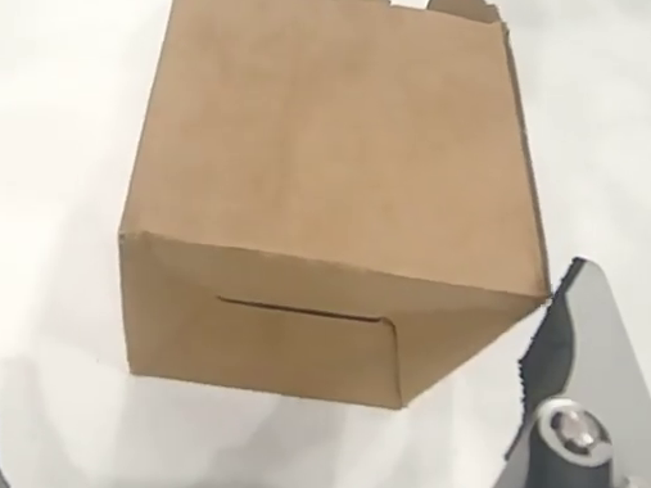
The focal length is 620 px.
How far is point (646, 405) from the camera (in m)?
0.09
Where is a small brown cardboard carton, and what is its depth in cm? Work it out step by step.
Pixel: (331, 224)
Opposite edges: (140, 142), (534, 197)
Size in the image = sqrt((534 - 140)^2 + (197 - 142)^2) = 398 px
Physical size: about 8.2 cm
Depth = focal length * physical size / size in the image = 620 * 8.2 / 398 = 12.8 cm
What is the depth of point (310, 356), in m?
0.15
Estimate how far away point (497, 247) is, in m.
0.12
